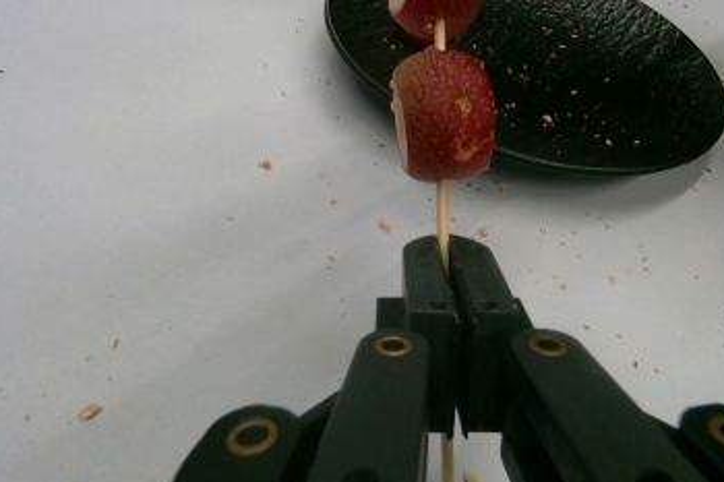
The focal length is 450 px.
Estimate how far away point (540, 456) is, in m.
0.07
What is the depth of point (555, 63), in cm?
24.6
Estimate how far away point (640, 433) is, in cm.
5.2
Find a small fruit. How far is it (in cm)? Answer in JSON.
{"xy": [441, 87], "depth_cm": 9.2}
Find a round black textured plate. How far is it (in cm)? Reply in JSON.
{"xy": [609, 89], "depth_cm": 23.6}
